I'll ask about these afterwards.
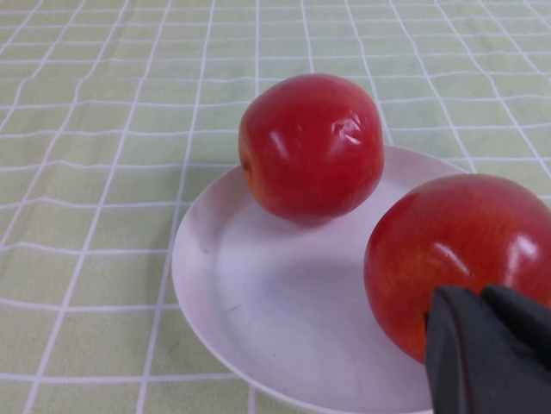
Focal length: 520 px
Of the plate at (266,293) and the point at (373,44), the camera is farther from the point at (373,44).
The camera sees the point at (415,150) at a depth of 36.5 cm.
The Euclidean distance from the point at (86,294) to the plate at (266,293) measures 9.4 cm.
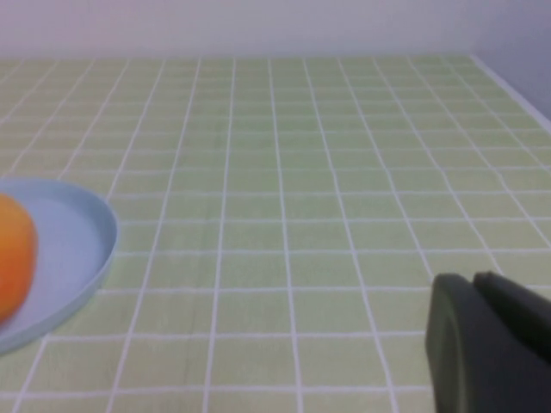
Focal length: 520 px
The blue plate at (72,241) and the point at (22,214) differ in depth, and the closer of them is the point at (22,214).
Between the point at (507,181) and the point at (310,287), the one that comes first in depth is the point at (310,287).
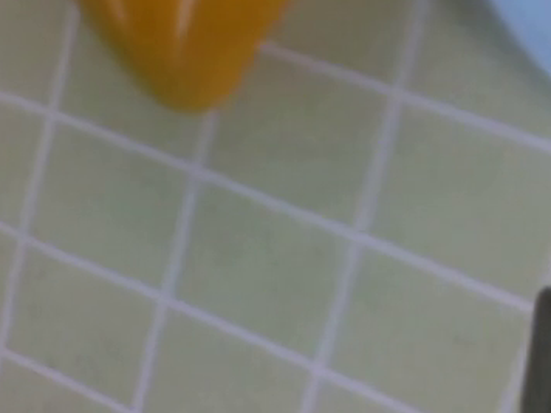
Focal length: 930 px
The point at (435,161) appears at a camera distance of 24.1 cm.
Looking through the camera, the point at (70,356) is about 28.3 cm away.
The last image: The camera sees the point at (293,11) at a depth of 24.6 cm.
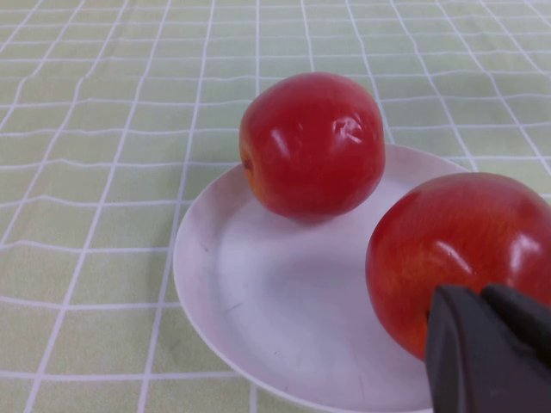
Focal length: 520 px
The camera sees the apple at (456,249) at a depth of 18.3 cm.
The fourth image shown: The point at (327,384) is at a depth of 23.0 cm.
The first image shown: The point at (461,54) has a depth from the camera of 46.9 cm.
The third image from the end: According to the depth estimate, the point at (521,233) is 38.5 cm from the camera.
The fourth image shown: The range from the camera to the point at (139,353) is 24.7 cm.
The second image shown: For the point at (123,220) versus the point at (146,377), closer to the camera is the point at (146,377).
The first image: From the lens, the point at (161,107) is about 41.2 cm away.
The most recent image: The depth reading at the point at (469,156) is 35.6 cm.
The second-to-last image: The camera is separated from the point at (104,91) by 26.5 cm.
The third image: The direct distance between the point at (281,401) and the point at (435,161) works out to 8.1 cm.
